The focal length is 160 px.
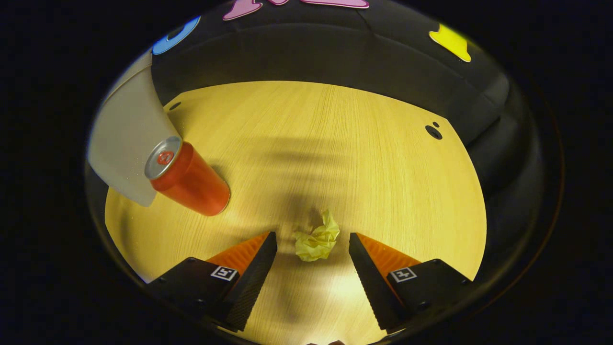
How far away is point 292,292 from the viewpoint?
0.119 meters

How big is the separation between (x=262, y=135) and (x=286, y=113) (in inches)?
2.88

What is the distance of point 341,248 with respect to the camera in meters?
0.148

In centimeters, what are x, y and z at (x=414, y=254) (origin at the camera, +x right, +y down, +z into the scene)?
(13.8, 11.3, 13.8)

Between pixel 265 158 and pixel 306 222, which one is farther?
pixel 265 158

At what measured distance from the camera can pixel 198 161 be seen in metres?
0.113

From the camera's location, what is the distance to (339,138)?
9.01 inches

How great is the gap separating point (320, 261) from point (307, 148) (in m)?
0.167

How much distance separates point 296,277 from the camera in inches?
5.10

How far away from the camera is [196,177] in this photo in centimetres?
11.1

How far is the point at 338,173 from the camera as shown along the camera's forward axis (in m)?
0.196

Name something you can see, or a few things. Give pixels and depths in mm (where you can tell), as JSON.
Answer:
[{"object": "paper", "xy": [317, 237]}, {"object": "can", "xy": [189, 178], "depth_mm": 104}]

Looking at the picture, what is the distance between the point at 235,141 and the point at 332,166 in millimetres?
163

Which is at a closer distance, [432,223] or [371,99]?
[432,223]

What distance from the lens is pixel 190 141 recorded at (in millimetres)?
234

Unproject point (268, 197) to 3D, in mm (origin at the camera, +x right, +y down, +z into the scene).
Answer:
(-47, 27, 178)

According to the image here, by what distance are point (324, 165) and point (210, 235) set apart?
0.182 m

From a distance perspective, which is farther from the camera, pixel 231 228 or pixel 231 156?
pixel 231 156
